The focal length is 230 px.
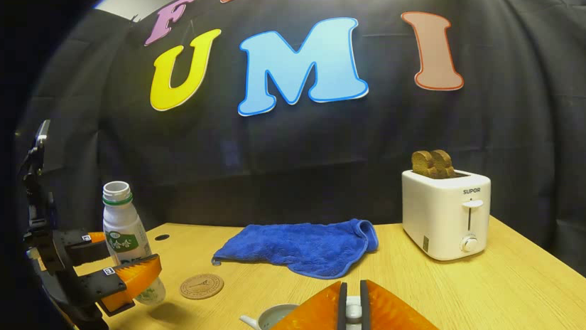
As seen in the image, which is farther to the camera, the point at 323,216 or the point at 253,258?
the point at 323,216

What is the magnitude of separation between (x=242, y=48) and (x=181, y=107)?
0.295 metres

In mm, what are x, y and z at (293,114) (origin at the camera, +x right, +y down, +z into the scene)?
(-3, -158, 614)

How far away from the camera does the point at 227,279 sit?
0.369 metres

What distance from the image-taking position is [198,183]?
0.724 meters

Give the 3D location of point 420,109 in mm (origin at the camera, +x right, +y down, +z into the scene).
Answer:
(333, -182, 527)

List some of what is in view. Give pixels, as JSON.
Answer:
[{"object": "water bottle", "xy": [126, 239]}, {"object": "wooden table", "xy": [516, 322]}]

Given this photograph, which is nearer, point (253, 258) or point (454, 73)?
point (253, 258)

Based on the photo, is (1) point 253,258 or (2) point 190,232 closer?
(1) point 253,258

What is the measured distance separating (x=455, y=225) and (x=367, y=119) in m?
0.379

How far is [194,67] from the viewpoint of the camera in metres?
0.668

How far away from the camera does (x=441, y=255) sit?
0.295 meters

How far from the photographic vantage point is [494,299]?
0.153 metres

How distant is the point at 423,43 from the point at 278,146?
0.554m

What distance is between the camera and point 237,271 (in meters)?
0.402

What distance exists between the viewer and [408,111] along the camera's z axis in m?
0.536

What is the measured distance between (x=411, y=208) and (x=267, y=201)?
1.332 feet

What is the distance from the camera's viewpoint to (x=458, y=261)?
0.284 m
